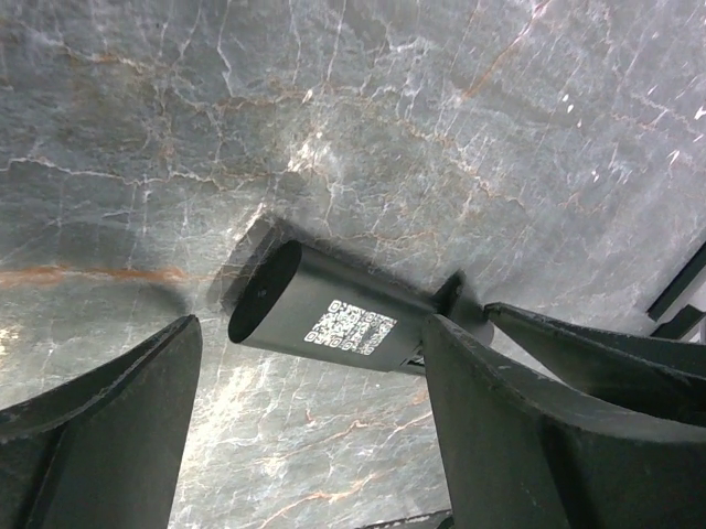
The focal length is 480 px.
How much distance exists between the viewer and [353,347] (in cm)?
18.3

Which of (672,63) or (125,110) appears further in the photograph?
(672,63)

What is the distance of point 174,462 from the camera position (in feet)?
0.384

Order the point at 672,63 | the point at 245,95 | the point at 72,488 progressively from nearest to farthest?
the point at 72,488 < the point at 245,95 < the point at 672,63

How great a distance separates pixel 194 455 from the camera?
196 millimetres

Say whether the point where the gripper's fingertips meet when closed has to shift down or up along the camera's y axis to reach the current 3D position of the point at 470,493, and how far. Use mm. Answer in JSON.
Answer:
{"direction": "down", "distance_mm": 31}

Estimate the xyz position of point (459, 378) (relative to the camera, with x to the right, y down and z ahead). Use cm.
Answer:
(2.4, 2.7, 11.3)

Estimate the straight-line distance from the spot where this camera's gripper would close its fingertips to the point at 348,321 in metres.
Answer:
0.025

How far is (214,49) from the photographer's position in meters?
0.107

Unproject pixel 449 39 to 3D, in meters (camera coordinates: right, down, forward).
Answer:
(0.028, -0.067, 0.143)

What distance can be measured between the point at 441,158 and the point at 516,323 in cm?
10.6

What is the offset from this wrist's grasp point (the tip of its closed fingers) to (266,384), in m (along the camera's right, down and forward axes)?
(-0.022, 0.030, 0.045)

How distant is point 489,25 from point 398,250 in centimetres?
8.3

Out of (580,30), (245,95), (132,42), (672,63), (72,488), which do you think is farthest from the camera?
(672,63)

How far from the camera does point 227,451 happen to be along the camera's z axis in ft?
0.679

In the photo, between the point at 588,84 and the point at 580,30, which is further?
the point at 588,84

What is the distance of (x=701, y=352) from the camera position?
20.6cm

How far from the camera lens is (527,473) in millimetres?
78

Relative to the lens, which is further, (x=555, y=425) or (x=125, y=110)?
(x=125, y=110)

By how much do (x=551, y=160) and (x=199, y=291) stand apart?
15.7 cm

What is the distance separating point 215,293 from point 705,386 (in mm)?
191

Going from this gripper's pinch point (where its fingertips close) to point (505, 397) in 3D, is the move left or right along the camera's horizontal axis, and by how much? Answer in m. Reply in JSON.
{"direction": "right", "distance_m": 0.041}

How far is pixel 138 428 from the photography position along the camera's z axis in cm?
9.3

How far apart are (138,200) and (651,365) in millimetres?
207

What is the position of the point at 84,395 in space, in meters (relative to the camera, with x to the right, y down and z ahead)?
(-0.049, 0.024, 0.084)

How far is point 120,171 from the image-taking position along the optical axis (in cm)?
11.1

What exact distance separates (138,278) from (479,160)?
0.420 ft
